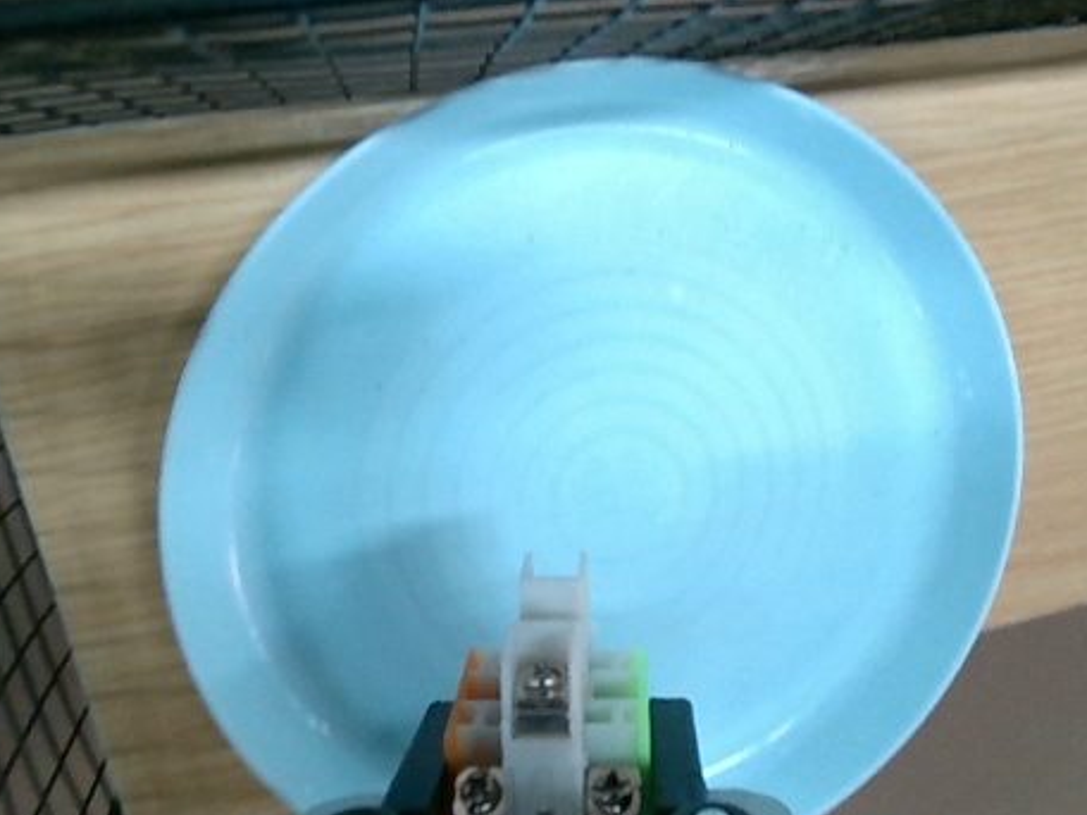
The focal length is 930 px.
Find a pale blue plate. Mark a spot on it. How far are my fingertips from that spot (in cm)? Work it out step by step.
Where the fingertips would meet: pixel (559, 755), depth ≈ 16.4 cm
Pale blue plate: pixel (611, 399), depth ≈ 20.7 cm
Ahead = object depth − fingertip depth = 20.7 − 16.4 = 4.3 cm
Right of the fingertips ≈ 0.9 cm
Down from the fingertips ≈ -6.4 cm
Distance = √(ahead² + right² + down²) = √(4.3² + 0.9² + (-6.4)²) = 7.8 cm
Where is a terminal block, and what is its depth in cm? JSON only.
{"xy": [544, 668], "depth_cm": 12.9}
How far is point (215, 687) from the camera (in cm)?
18.3
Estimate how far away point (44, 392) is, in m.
0.178
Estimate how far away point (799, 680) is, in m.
0.232
